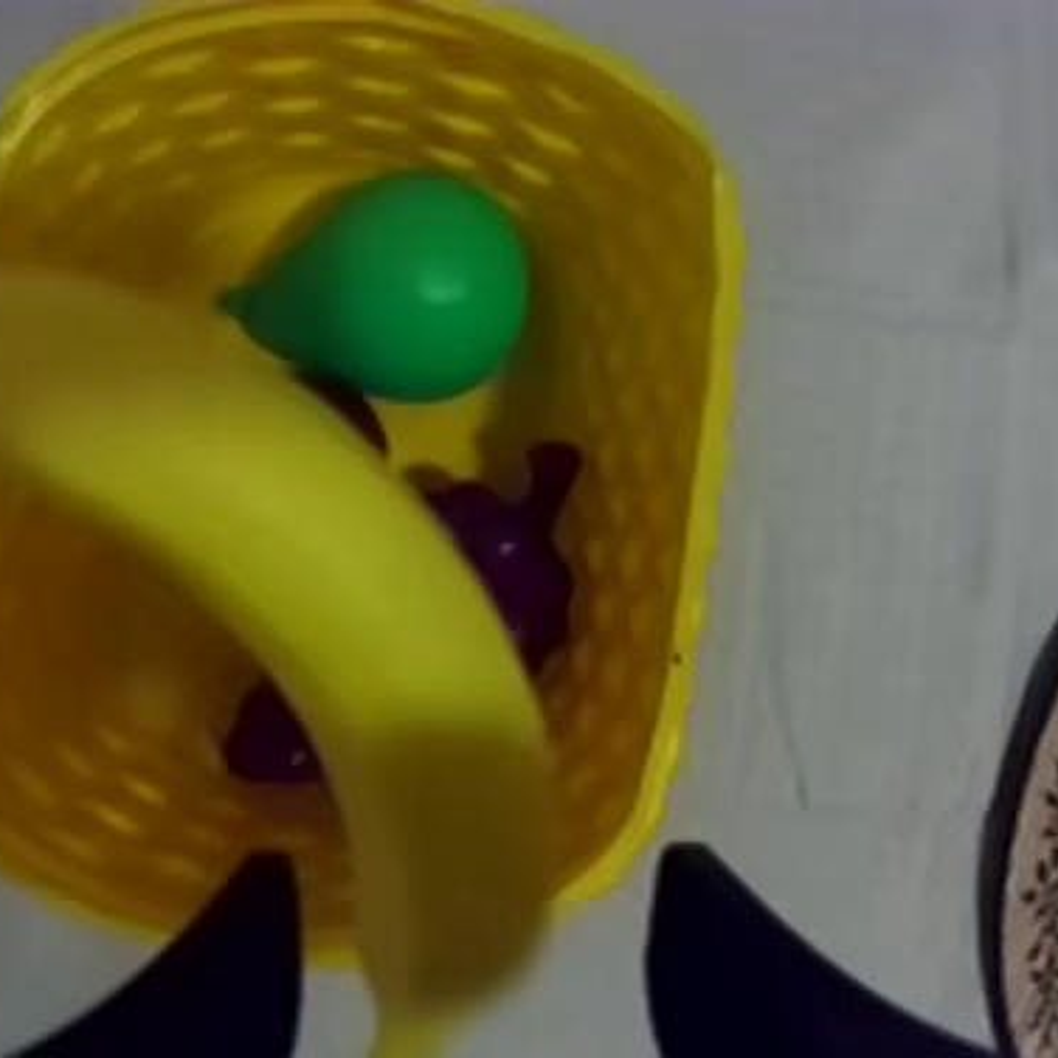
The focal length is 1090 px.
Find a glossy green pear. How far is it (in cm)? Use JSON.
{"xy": [384, 308], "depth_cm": 28.7}
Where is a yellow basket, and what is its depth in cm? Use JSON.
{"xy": [220, 108], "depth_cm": 27.1}
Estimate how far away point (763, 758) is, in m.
0.35
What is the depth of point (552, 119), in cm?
26.4
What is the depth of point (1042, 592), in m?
0.35
